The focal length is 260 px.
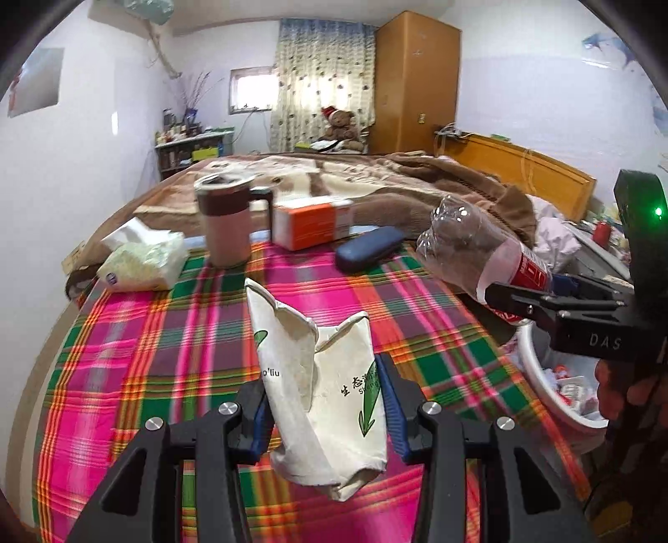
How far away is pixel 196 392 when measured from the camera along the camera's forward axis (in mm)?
205

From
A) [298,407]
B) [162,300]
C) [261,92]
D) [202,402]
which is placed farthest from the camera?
[261,92]

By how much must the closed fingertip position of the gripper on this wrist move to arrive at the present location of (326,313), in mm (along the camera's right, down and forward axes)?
(-6, -11, 174)

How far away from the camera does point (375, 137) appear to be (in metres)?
2.196

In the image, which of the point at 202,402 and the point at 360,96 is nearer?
the point at 202,402

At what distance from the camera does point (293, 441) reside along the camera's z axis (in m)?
0.079

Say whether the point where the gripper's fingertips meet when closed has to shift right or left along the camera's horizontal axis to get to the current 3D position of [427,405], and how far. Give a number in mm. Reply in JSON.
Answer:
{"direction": "right", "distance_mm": 33}

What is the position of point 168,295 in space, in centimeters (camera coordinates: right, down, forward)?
(-23.0, 0.3, 30.8)

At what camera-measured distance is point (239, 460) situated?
2.50 inches

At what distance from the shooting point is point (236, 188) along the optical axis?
0.303 metres

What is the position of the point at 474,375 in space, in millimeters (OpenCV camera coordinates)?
(154, 89, 236)

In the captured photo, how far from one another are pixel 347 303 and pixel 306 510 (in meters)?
0.237

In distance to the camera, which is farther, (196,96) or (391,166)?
(196,96)

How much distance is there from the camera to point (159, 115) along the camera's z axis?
157.4 cm

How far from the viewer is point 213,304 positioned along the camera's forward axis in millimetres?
303

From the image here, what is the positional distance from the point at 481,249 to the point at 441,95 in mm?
2311

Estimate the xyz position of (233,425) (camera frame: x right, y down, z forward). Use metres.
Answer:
(-0.032, 0.043, 0.071)

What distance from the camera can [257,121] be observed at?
6.981ft

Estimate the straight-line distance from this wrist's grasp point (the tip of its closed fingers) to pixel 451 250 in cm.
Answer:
10.5

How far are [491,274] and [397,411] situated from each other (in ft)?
0.397

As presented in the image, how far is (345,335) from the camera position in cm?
12.3

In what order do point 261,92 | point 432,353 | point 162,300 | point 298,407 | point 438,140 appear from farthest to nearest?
1. point 261,92
2. point 438,140
3. point 162,300
4. point 432,353
5. point 298,407

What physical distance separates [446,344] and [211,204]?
13.44 inches

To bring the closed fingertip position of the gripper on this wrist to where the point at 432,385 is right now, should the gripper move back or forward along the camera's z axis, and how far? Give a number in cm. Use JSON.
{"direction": "forward", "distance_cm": 9.8}

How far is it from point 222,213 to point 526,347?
1.461 feet

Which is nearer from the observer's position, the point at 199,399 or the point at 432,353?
the point at 199,399

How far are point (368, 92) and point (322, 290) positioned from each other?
266.2 centimetres
